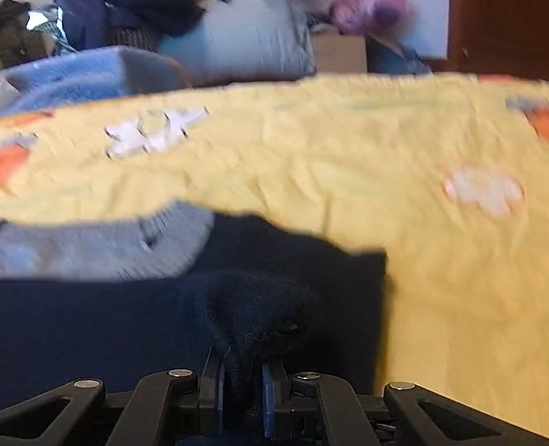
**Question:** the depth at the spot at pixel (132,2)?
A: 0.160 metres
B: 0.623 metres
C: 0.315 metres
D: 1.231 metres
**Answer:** D: 1.231 metres

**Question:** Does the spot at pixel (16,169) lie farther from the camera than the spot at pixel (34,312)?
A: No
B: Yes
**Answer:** B: Yes

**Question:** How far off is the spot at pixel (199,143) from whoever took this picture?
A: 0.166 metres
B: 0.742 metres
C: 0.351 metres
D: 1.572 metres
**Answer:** C: 0.351 metres

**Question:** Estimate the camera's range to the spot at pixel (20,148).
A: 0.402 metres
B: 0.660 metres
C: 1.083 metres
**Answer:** A: 0.402 metres

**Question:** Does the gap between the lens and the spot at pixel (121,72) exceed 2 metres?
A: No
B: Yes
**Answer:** A: No

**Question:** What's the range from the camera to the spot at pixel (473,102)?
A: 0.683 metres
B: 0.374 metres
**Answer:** B: 0.374 metres

